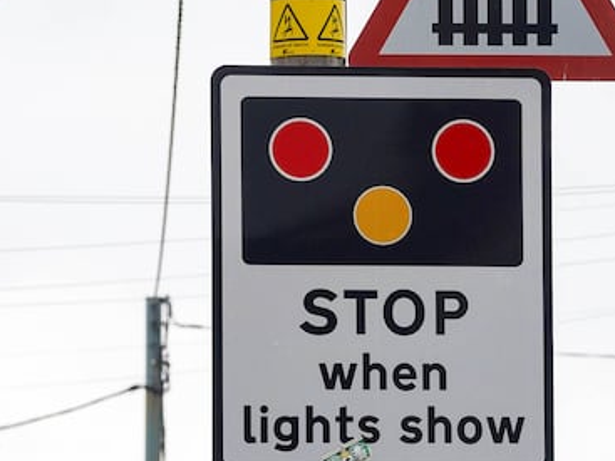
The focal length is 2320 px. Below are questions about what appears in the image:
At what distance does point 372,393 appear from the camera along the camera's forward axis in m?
4.88

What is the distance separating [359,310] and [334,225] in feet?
0.62

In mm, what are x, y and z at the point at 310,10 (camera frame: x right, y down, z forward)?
(9, -606, 6401)

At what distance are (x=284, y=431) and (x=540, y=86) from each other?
916mm

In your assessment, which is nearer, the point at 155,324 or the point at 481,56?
the point at 481,56

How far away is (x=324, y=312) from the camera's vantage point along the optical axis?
4868mm

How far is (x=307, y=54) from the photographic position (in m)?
6.33

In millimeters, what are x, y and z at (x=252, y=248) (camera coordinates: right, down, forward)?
(-115, 39, 4846)

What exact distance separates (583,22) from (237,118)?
3.32 feet

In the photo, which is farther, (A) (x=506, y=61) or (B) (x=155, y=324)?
(B) (x=155, y=324)

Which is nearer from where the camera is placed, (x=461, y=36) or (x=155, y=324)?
(x=461, y=36)

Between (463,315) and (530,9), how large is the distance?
0.92 metres

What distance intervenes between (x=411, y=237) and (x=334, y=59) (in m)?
1.56

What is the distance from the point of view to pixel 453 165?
4.87 meters

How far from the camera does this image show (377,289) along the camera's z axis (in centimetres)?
488

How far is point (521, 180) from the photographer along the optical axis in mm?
4871

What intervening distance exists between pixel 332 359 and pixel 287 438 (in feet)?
0.63

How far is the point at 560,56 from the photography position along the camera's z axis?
5392 millimetres

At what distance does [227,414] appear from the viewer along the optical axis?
4850 millimetres

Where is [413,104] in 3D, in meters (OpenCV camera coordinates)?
(0.22, -0.27, 4.90)

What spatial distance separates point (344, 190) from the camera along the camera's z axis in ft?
15.9
